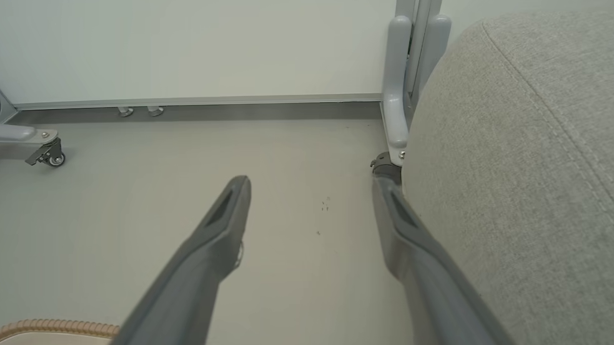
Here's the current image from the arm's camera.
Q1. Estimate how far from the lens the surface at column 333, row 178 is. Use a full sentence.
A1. Looking through the camera, the surface at column 333, row 178 is about 59.6 cm away.

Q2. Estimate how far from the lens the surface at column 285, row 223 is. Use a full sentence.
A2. Looking through the camera, the surface at column 285, row 223 is about 53.4 cm away.

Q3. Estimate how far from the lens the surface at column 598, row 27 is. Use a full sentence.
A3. Looking through the camera, the surface at column 598, row 27 is about 21.1 cm away.

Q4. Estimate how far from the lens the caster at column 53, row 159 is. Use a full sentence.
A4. Looking through the camera, the caster at column 53, row 159 is about 66.6 cm away.

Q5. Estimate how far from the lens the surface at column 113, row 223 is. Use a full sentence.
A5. Looking through the camera, the surface at column 113, row 223 is about 56.2 cm away.

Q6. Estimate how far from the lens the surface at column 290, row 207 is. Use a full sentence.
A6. Looking through the camera, the surface at column 290, row 207 is about 55.6 cm away.

